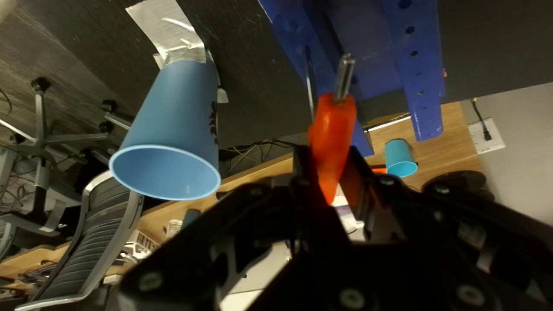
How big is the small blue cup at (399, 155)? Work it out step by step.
Physical span ≈ 9.9 cm
Endpoints: (397, 139), (403, 177)
Span in the image = √((403 - 397)² + (177 - 139)²) = 38 px
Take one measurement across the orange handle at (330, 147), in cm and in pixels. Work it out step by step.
Physical span ≈ 1.9 cm
Endpoints: (308, 142), (348, 151)
Span in the image = √((348 - 308)² + (151 - 142)²) = 41 px
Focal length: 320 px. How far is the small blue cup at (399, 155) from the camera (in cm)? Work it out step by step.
Distance = focal length × physical span / span in the image = 320 × 9.9 / 38 = 83.4 cm
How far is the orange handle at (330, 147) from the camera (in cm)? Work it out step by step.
Distance = focal length × physical span / span in the image = 320 × 1.9 / 41 = 14.8 cm
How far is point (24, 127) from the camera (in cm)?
193.3
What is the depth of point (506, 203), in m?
1.12
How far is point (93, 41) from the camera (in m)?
0.32
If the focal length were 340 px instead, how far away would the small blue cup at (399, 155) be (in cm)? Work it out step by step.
Distance = focal length × physical span / span in the image = 340 × 9.9 / 38 = 88.6 cm
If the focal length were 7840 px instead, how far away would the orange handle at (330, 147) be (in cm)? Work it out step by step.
Distance = focal length × physical span / span in the image = 7840 × 1.9 / 41 = 363.3 cm
